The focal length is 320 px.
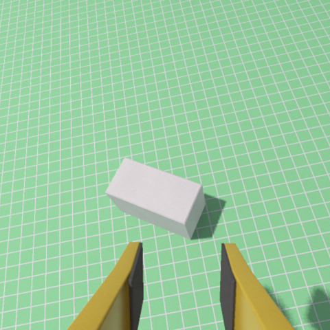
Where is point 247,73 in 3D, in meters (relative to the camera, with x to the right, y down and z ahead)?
(0.082, -0.091, 0.320)

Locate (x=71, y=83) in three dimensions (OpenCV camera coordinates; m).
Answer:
(-0.101, -0.088, 0.352)

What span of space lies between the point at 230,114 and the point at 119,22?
18.6cm

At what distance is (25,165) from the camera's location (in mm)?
312

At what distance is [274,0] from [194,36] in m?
0.101

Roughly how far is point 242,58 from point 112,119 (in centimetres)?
14.6

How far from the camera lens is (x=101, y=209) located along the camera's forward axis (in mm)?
279

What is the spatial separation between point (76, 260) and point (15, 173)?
109mm

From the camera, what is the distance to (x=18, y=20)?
16.40 inches

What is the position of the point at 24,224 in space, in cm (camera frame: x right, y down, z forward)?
(-12.1, 5.1, 28.4)

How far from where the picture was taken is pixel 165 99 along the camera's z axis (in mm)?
322

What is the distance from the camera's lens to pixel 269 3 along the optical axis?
1.180 ft

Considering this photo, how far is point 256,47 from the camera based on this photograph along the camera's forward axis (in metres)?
0.334

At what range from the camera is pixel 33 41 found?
39.3 cm

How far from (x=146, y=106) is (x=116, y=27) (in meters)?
0.127

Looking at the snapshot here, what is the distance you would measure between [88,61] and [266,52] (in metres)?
0.192

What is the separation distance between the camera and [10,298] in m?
0.257

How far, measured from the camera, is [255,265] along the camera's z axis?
238 mm
